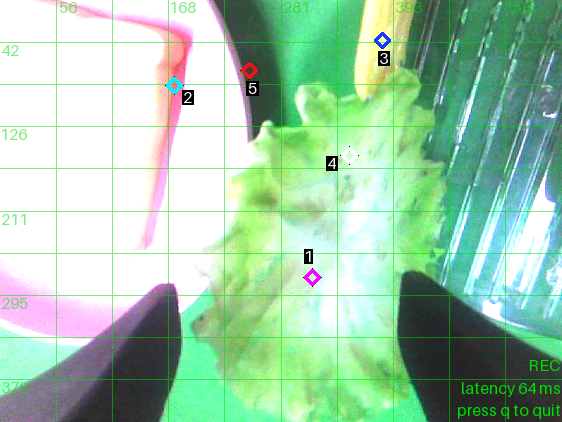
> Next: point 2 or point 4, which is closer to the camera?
point 4
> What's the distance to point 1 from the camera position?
141 millimetres
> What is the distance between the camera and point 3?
123 millimetres
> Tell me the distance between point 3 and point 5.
84 millimetres
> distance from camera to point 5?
195 millimetres
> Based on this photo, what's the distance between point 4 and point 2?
101 millimetres
